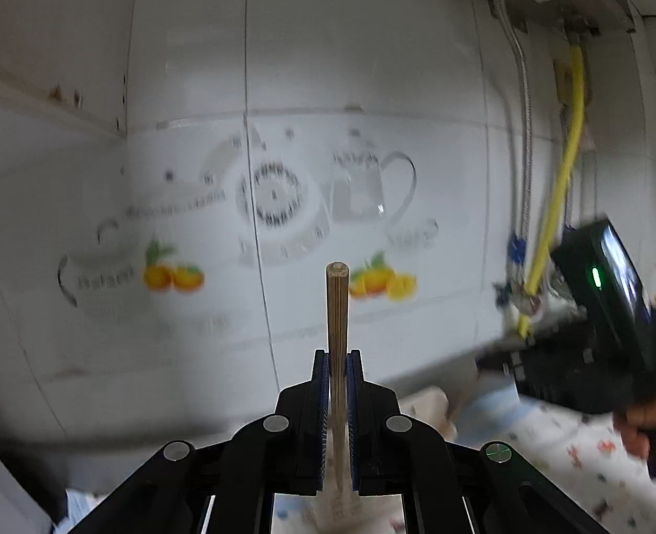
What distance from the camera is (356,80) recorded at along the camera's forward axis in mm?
319

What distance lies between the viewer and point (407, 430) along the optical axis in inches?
2.91

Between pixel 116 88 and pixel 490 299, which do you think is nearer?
pixel 116 88

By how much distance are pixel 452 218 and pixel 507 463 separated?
39.3cm

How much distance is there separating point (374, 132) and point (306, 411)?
328mm

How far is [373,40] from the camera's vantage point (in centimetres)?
31.0

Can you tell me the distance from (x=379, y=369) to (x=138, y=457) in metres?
0.358

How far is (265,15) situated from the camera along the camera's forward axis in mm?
264

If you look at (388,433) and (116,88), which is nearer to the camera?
(388,433)

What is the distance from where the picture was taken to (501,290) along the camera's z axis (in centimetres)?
48.1

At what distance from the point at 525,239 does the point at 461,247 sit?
114mm

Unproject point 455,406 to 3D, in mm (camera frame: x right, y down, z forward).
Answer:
(221, 240, 491)

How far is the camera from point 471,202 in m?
0.418

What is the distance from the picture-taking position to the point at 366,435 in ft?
0.251

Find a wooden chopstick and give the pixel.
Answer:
(337,316)

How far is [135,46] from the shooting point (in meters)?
0.227

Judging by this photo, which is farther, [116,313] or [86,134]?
[116,313]

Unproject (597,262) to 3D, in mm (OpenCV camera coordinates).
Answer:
(138, -4, 124)
